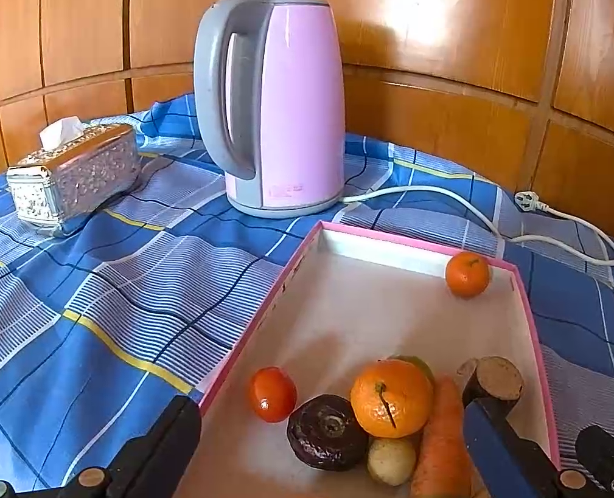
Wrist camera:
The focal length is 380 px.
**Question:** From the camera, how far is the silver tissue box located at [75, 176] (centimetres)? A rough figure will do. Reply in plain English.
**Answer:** The camera sees the silver tissue box located at [75, 176] at a depth of 38 centimetres.

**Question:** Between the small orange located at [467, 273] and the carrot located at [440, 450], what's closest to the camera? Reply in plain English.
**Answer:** Comparing how far the small orange located at [467, 273] and the carrot located at [440, 450] are from the camera, the nearer is the carrot.

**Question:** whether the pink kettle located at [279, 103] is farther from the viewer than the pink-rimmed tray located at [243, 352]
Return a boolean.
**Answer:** True

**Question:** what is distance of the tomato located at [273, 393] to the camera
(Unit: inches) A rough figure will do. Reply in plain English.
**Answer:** The distance between the lens and the tomato located at [273, 393] is 7 inches.

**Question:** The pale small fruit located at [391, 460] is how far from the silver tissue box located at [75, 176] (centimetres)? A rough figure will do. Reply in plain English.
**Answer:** The straight-line distance between the silver tissue box located at [75, 176] and the pale small fruit located at [391, 460] is 44 centimetres.

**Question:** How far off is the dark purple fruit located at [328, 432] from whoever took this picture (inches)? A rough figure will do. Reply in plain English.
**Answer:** The camera is separated from the dark purple fruit located at [328, 432] by 6 inches.

